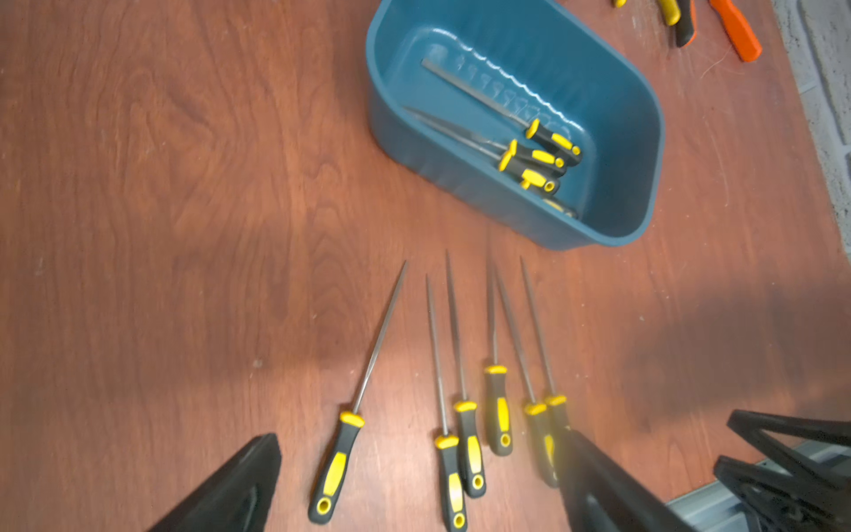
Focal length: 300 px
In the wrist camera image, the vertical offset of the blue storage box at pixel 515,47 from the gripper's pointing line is 136 millimeters up.
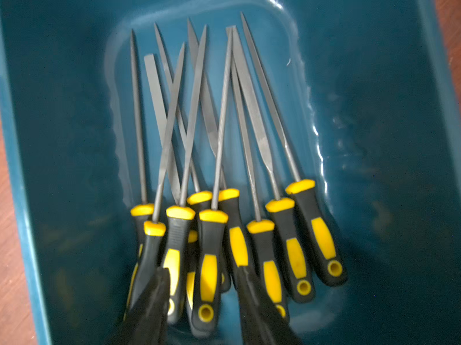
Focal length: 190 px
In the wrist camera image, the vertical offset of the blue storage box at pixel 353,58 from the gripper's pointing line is 92 millimeters up.
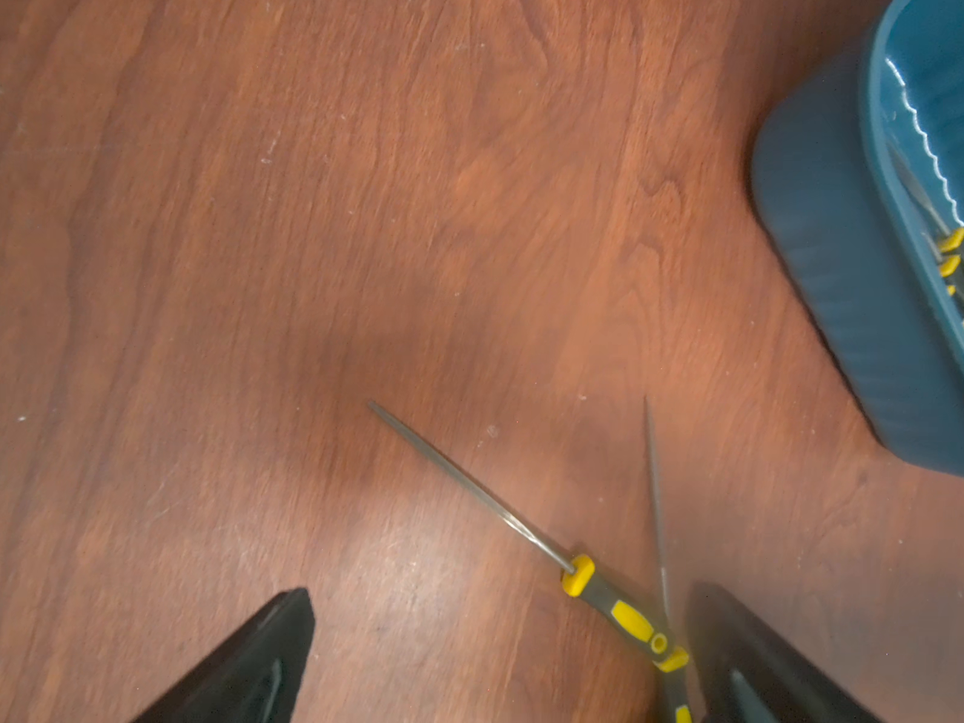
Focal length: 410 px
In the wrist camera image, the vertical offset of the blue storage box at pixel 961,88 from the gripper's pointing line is 116 millimeters up.
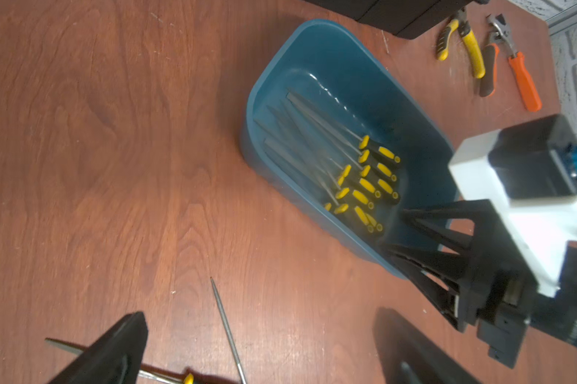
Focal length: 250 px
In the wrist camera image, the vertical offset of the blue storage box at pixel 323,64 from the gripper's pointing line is 67 millimeters up.
